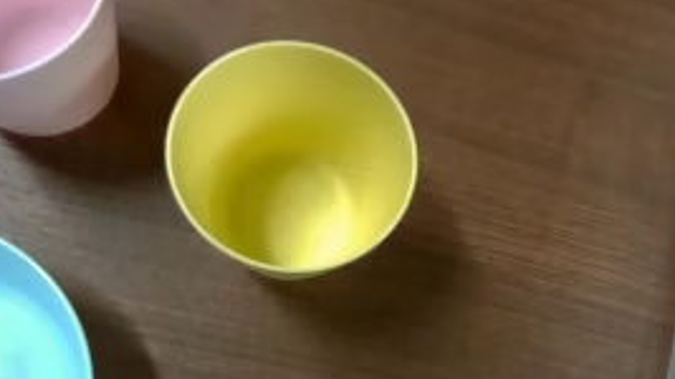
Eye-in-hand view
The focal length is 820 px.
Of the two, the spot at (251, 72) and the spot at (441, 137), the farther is the spot at (441, 137).
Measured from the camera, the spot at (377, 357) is 333 millimeters away.
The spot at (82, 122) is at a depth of 347 millimeters.
